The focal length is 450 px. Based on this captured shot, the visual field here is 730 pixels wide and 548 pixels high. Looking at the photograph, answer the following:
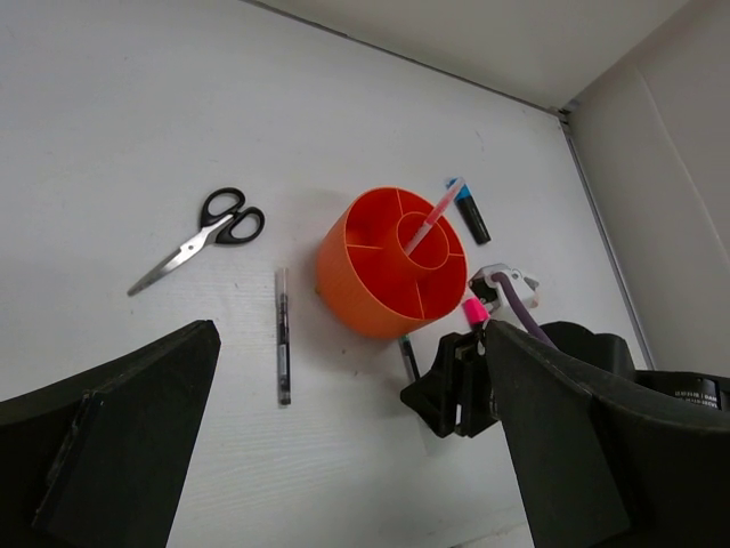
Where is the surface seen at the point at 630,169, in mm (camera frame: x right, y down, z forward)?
(511, -216, 863)

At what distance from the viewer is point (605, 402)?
0.078m

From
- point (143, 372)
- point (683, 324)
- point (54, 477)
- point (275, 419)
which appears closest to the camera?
point (54, 477)

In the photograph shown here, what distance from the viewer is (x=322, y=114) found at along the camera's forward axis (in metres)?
0.598

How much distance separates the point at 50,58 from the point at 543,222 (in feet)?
2.303

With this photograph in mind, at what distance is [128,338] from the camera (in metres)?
0.383

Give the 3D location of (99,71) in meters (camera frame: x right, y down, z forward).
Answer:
(-0.282, -0.219, 0.463)

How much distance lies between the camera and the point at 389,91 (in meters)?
0.687

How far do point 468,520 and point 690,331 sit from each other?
1.825ft

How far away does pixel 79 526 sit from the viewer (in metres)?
0.080

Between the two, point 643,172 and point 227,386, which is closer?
point 227,386

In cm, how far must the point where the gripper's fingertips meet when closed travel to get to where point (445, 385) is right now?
27.9

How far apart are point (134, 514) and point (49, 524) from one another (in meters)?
0.026

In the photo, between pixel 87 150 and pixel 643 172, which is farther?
pixel 643 172

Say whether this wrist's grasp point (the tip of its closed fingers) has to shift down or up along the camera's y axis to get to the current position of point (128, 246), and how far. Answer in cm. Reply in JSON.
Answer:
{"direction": "up", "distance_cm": 4.8}

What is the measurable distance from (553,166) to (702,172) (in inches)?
9.39

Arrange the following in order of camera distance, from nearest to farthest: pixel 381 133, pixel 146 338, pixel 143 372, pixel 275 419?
1. pixel 143 372
2. pixel 146 338
3. pixel 275 419
4. pixel 381 133

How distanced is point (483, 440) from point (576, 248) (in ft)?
1.371

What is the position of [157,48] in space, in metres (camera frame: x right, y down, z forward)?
(-0.242, -0.267, 0.509)

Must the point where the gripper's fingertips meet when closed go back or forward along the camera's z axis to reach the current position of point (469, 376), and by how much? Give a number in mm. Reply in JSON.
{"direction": "forward", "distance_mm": 239}

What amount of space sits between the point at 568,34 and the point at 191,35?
2.039ft

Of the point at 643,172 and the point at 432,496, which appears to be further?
the point at 643,172

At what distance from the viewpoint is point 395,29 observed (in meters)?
0.711

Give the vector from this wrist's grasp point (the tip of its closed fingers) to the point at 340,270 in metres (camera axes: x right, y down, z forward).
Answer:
(-0.021, -0.026, 0.278)

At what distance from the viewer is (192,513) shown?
358 mm

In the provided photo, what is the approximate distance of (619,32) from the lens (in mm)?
777

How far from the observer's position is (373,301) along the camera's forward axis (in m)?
0.412
